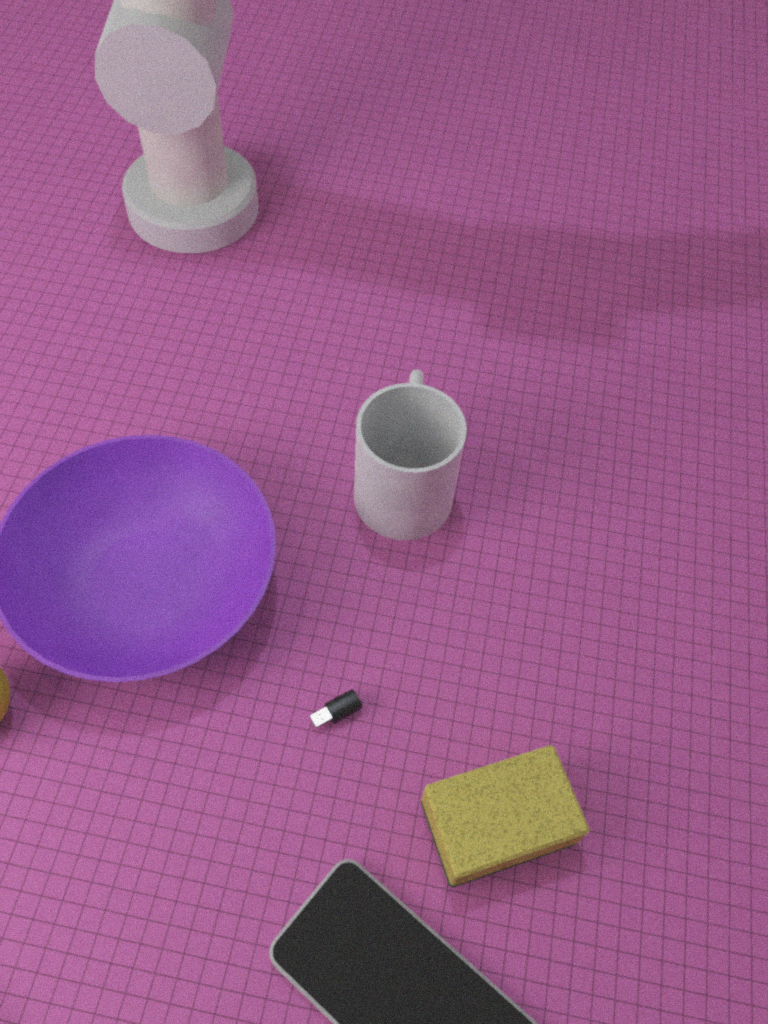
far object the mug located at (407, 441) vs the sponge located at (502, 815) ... the mug
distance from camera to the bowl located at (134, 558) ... 67.2 cm
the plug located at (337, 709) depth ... 61.0 cm
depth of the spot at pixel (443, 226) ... 87.2 cm
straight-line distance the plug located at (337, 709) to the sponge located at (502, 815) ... 12.6 cm
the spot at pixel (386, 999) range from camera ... 52.8 cm
